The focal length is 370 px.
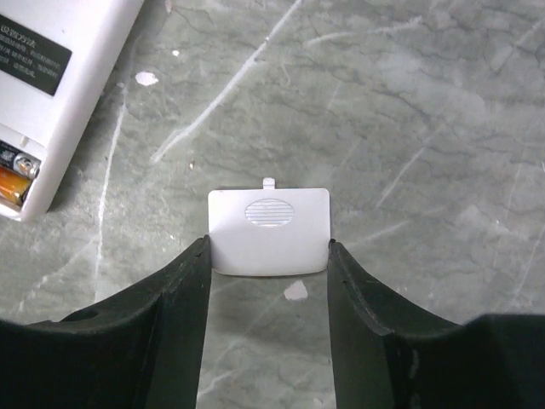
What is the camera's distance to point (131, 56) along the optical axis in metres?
0.14

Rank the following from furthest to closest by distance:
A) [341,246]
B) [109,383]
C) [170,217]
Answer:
1. [170,217]
2. [341,246]
3. [109,383]

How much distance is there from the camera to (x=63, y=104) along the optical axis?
5.13 inches

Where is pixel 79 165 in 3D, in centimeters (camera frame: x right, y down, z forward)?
(-7.8, -1.6, 15.2)

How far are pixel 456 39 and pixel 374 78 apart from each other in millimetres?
36

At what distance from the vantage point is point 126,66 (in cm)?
14.6

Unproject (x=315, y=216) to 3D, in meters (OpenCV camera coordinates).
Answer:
(0.018, 0.005, 0.150)

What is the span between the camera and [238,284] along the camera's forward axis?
16.0cm

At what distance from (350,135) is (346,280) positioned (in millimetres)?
70

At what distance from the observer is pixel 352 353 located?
0.08m

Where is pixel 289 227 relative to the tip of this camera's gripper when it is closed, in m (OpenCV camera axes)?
(0.008, -0.008, 0.001)

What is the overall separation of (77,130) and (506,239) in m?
0.18

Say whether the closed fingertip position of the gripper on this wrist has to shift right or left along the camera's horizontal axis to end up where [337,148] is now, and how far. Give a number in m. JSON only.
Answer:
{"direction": "right", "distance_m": 0.027}

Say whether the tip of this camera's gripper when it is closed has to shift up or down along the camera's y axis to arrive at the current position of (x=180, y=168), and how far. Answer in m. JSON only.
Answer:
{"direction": "up", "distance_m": 0.033}

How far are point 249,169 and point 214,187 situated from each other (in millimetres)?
16

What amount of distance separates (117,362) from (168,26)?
4.95 inches

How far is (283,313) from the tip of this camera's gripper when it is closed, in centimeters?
3.3

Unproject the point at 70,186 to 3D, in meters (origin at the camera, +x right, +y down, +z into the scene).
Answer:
(-0.083, -0.008, 0.154)

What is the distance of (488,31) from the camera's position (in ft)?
0.47

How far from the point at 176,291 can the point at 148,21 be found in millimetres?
107

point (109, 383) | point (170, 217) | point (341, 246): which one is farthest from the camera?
point (170, 217)

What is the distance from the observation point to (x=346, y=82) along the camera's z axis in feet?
0.48

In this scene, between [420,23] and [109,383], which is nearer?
[109,383]

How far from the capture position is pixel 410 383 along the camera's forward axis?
53 millimetres

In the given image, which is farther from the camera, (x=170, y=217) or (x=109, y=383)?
(x=170, y=217)

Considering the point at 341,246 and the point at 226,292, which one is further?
the point at 226,292

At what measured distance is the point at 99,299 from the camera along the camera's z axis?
16.2 cm
